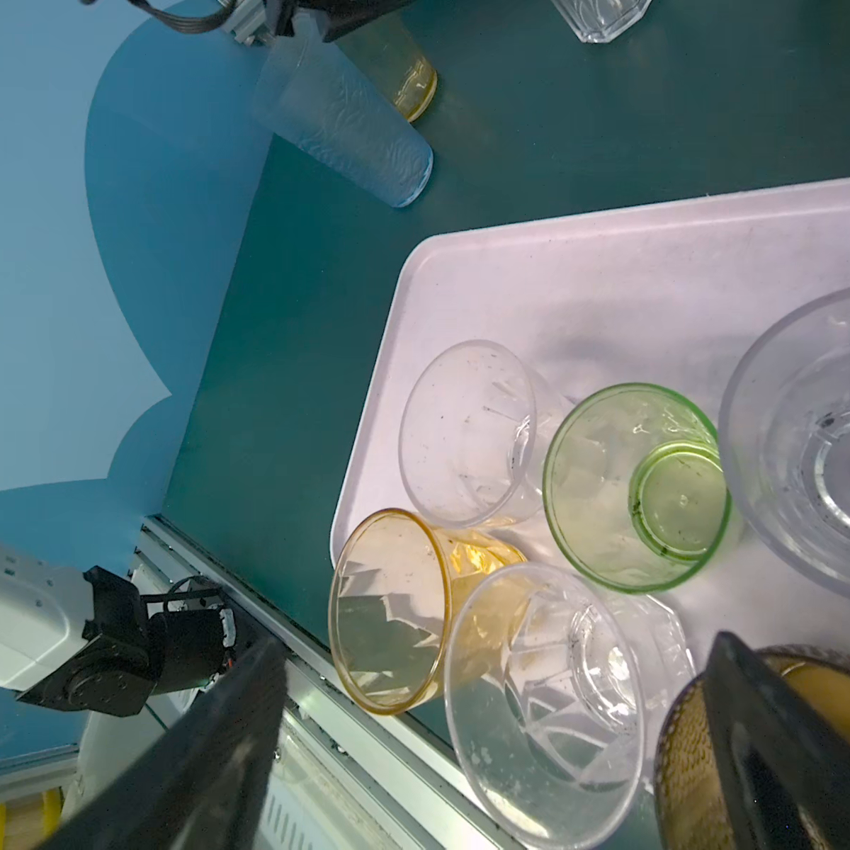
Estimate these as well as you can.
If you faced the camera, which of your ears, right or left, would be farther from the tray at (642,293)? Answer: Right.
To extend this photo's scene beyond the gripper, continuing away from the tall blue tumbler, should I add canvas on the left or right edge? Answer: Right.
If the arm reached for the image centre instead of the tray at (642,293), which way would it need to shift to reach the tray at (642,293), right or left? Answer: Right.
